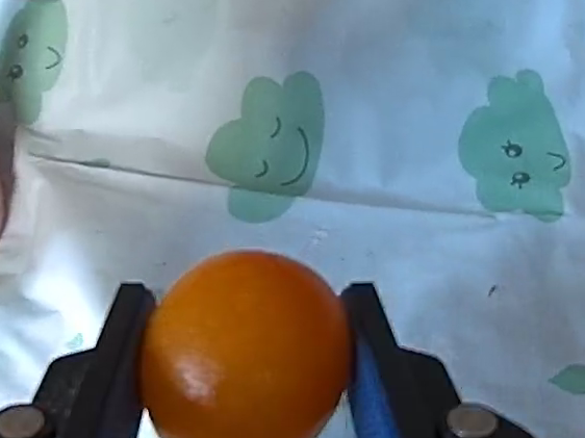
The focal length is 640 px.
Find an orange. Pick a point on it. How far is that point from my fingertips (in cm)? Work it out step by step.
Where the fingertips would meet: pixel (243, 308), depth: about 13.1 cm
Orange: pixel (248, 352), depth: about 9.4 cm
Ahead = object depth - fingertip depth = 9.4 - 13.1 = -3.7 cm
Right of the fingertips: about 0.1 cm
Down from the fingertips: about -0.2 cm
Straight-line distance = sqrt(ahead^2 + right^2 + down^2) = sqrt((-3.7)^2 + 0.1^2 + (-0.2)^2) = 3.7 cm
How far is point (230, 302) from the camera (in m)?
0.099
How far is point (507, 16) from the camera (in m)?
0.247
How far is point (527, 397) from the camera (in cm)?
15.7
